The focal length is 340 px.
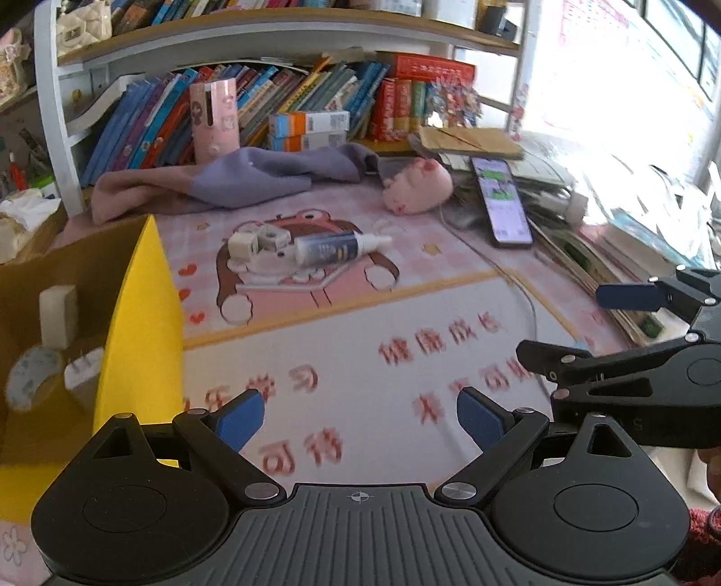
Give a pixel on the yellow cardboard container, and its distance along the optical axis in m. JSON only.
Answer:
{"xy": [135, 325], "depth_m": 0.174}

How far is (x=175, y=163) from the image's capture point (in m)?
0.537

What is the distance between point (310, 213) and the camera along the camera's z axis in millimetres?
473

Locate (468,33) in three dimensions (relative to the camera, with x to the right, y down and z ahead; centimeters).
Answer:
(20.7, -54.1, 46.3)

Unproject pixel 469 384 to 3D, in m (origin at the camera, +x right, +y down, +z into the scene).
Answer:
(0.092, 0.063, 0.275)

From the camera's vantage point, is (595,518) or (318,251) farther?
(318,251)

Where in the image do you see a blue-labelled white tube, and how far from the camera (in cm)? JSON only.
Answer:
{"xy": [336, 248], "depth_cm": 36.8}

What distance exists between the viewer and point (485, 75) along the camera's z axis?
74.2 cm

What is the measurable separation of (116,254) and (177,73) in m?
0.450

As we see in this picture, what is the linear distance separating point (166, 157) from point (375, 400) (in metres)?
0.593

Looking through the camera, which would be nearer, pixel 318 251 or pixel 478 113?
pixel 318 251

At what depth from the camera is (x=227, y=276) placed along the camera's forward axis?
1.174 ft

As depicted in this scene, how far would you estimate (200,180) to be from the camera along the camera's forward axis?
42.4 centimetres

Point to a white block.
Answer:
(57, 316)

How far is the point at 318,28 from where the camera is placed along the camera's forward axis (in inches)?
18.89

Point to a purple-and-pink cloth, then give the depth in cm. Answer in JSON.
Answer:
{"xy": [253, 178], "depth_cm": 46.2}

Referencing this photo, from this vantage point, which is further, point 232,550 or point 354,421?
point 354,421

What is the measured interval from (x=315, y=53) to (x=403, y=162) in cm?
34.3

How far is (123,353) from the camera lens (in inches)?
5.80

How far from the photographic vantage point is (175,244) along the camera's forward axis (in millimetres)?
401

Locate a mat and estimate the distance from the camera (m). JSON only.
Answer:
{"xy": [361, 316], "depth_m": 0.327}

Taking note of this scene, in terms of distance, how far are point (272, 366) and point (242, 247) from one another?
0.165 m
